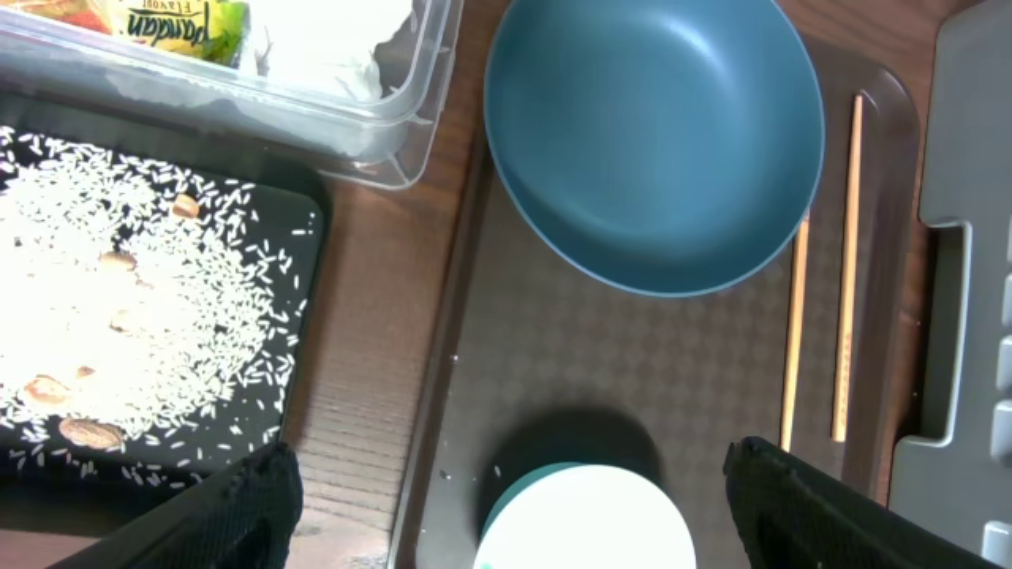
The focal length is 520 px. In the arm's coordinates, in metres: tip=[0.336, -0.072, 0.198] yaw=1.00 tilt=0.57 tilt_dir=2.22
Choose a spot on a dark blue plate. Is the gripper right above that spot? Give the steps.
Dark blue plate: pixel (655, 124)
Going straight down, the gripper lands at: (428, 371)
Gap right in the picture ≈ 0.139 m
Gap up in the picture ≈ 0.157 m
Picture right, in the arm's axes = (cos(yaw), sin(yaw)) = (cos(1.00), sin(1.00)) = (0.540, 0.841)
Picture up, in the arm's axes = (-sin(yaw), cos(yaw)) = (-0.841, 0.540)
Move = gap right * picture right + gap up * picture up = 0.139 * (0.540, 0.841) + 0.157 * (-0.841, 0.540) = (-0.057, 0.202) m
New position = tip + move = (0.336, -0.072) + (-0.057, 0.202) = (0.279, 0.130) m
Length of the move = sqrt((-0.057)^2 + 0.202^2) = 0.210 m
Lined up (within 0.02 m)? 0.210 >= 0.02, so no
